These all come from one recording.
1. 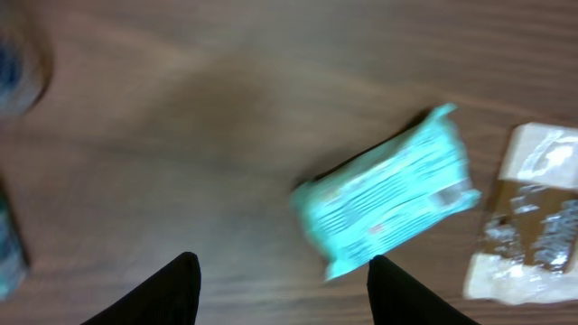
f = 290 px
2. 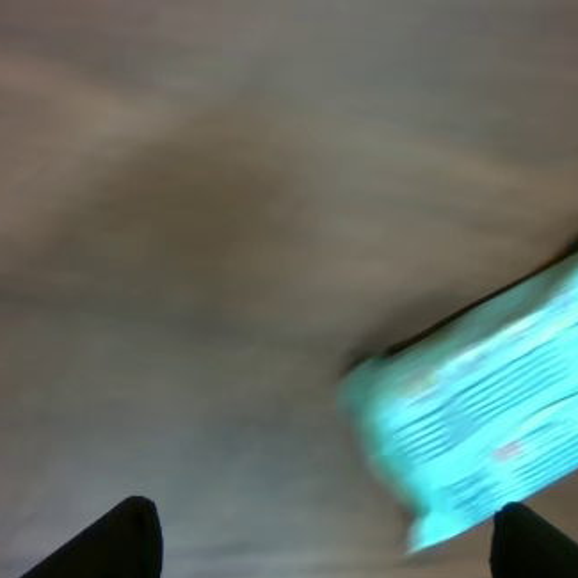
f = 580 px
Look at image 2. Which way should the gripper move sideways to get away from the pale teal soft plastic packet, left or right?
left

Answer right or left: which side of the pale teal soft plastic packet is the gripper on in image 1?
left

